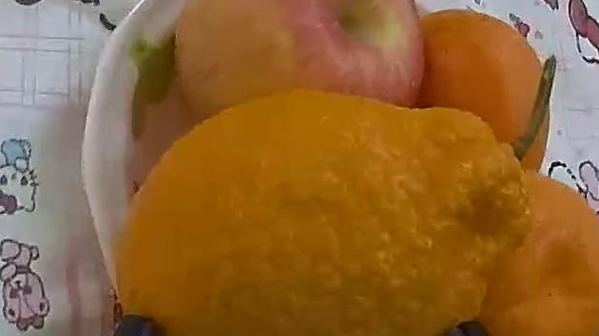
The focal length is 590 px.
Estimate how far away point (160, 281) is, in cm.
11.5
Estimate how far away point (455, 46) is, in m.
0.207
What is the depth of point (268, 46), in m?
0.157
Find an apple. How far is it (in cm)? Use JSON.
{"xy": [299, 7], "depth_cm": 16.0}
